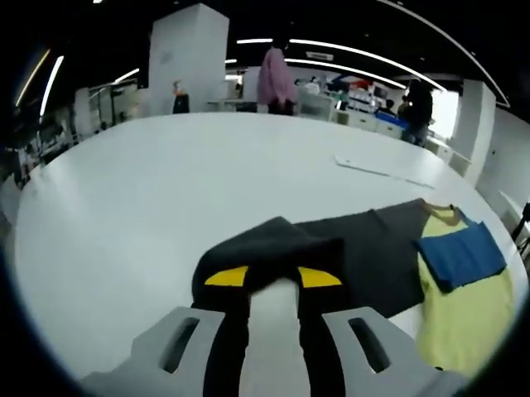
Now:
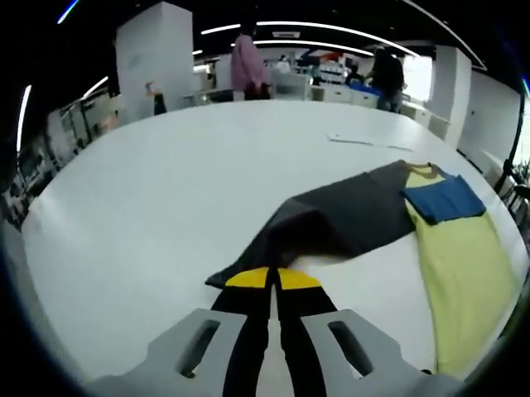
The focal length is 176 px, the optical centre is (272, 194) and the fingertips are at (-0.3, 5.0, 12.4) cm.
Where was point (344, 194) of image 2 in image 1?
[343, 236]
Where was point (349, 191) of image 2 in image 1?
[350, 233]
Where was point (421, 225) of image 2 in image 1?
[432, 294]
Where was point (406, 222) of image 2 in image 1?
[414, 289]
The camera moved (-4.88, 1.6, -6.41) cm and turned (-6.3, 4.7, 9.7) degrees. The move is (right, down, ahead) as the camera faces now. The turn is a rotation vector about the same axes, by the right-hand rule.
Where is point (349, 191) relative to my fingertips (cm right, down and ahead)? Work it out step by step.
Match in image 1: (350, 233)
Lens distortion: too large to triangulate
Depth by eye ≈ 25.3 cm
Right of the camera ≈ 12.0 cm
Down from the camera ≈ -0.4 cm
Offset = (right, down, depth) - fingertips = (12.0, -0.4, 25.3) - (-0.3, 5.0, 12.4) = (12.3, -5.4, 12.9) cm
Between the fingers? no
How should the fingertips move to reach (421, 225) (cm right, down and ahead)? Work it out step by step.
Match in image 1: (432, 294)
Lens distortion: too large to triangulate
Depth by eye ≈ 18.1 cm
Right of the camera ≈ 21.3 cm
Down from the camera ≈ 4.5 cm
Offset = (right, down, depth) - fingertips = (21.3, 4.5, 18.1) - (-0.3, 5.0, 12.4) = (21.6, -0.5, 5.7) cm
Between the fingers? no
